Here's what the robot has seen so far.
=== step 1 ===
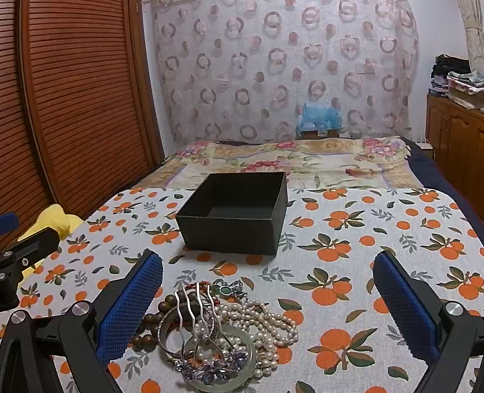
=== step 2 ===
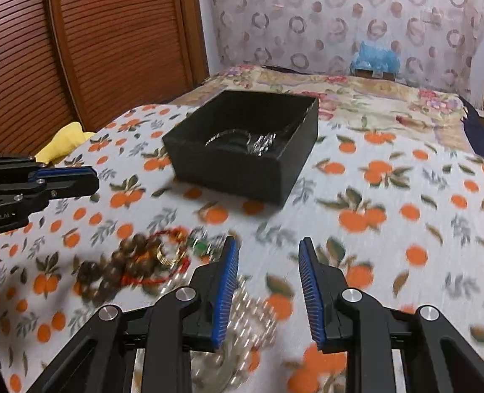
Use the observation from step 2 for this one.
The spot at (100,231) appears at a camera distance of 9.7 inches.
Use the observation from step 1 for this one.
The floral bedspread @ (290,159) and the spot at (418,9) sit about 70.6 inches from each other.
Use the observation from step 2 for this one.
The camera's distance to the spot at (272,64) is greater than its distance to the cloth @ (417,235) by 72.9 inches.
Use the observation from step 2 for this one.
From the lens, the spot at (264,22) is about 70.8 inches away.
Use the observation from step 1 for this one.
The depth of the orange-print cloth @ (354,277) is 10.3 inches.
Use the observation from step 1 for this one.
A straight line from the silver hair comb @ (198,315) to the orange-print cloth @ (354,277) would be 6.9 inches long.
